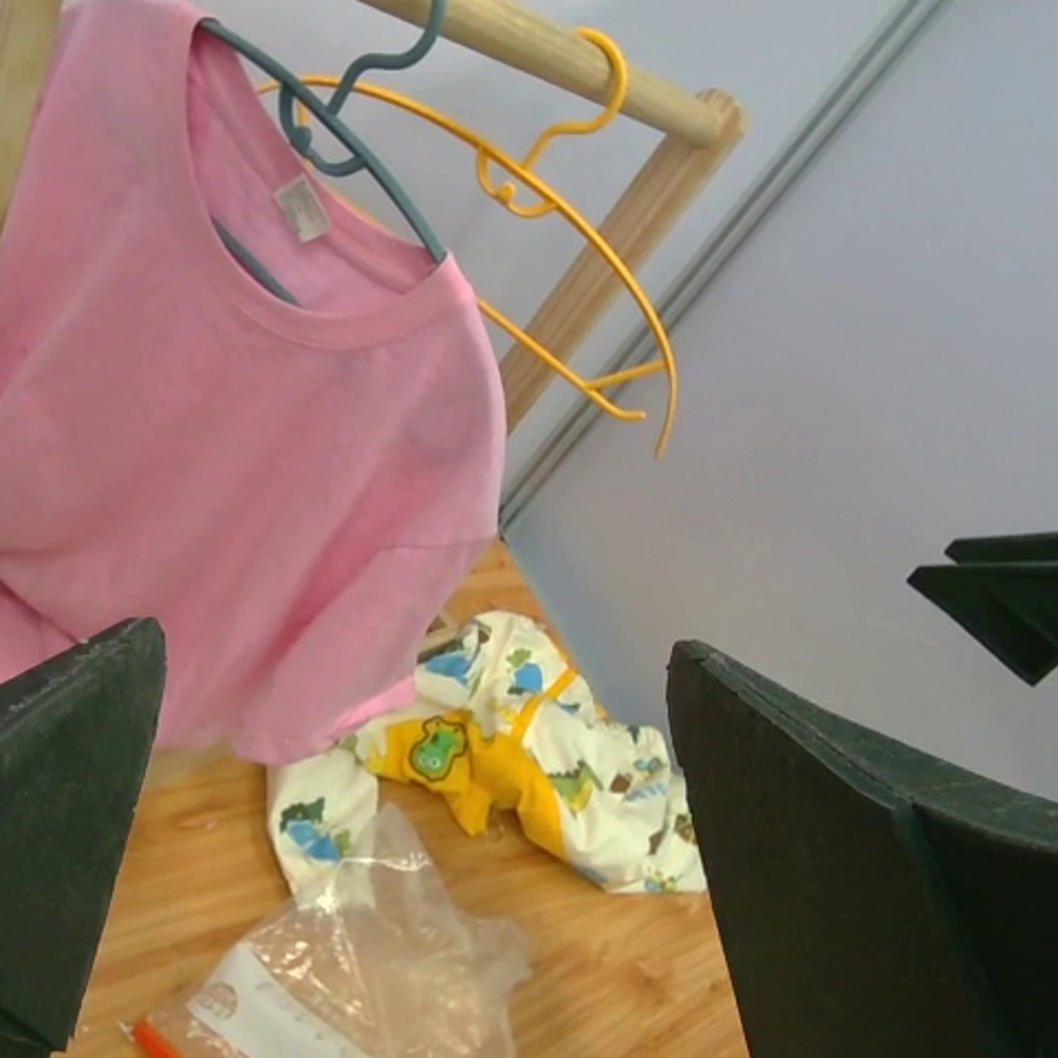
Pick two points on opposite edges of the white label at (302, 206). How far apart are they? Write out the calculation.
Real size ≈ 3.2 cm
Endpoints: (289, 184), (320, 237)
Apparent size = √((320 − 289)² + (237 − 184)²) = 61 px
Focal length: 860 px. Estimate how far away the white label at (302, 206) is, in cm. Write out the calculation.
Depth = focal length × real size / apparent size = 860 × 3.2 / 61 = 45.1 cm
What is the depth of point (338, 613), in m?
0.50
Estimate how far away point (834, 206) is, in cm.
90.5
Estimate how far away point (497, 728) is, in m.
0.82
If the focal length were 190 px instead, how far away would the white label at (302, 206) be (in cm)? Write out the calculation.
Depth = focal length × real size / apparent size = 190 × 3.2 / 61 = 10.0 cm
